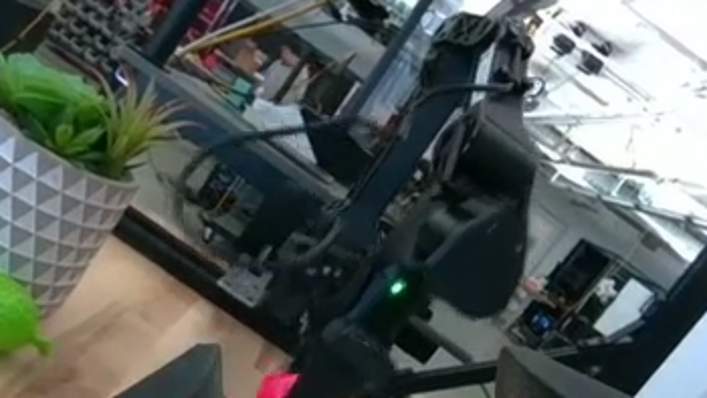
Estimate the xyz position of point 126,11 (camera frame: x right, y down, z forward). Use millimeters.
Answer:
(-1499, -1228, 4307)

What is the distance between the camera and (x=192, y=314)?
61.4 cm

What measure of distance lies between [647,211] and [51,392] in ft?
17.809

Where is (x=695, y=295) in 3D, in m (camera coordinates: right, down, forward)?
(0.393, 0.113, 0.775)

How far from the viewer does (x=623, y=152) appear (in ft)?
17.557

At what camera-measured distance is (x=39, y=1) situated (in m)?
4.303

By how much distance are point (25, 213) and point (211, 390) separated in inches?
15.82

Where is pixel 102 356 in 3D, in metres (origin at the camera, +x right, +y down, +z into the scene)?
(-0.174, 0.109, 0.433)

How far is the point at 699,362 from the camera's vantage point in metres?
4.106

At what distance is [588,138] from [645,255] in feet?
3.398

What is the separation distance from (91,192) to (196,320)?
20.0 centimetres

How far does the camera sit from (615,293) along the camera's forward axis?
4828mm

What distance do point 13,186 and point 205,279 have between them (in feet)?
0.928

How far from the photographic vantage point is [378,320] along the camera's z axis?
1.464 ft

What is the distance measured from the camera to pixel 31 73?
49.1 centimetres

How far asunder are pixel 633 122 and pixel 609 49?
23.68 inches

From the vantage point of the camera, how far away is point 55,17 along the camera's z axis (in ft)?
14.035

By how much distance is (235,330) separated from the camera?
25.42 inches
